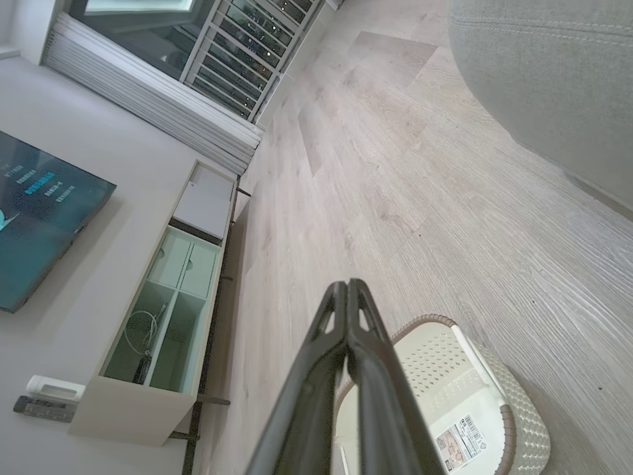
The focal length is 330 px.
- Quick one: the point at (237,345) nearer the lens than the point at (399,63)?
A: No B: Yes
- A
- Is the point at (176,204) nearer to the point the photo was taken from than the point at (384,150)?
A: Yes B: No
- B
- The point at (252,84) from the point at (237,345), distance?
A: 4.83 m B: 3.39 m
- B
